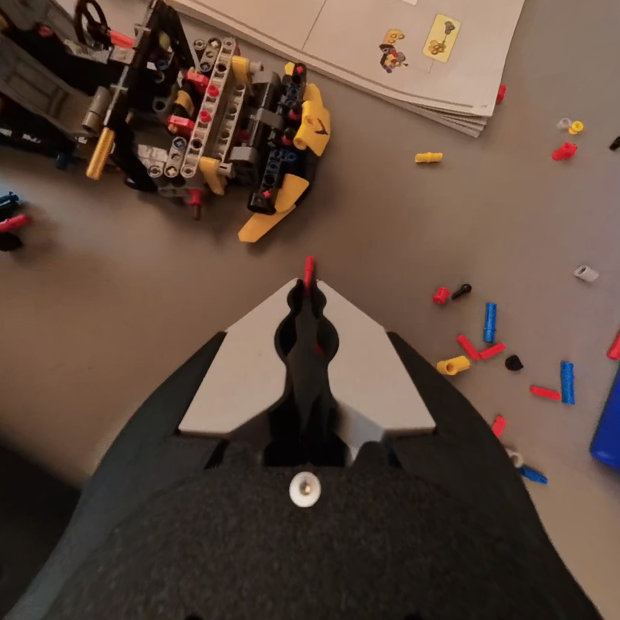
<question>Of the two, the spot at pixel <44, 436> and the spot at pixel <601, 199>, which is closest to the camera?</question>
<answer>the spot at pixel <44, 436></answer>
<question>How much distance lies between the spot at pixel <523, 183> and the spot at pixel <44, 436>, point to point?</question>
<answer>0.318 meters</answer>
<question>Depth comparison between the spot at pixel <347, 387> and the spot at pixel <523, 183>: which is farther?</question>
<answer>the spot at pixel <523, 183></answer>
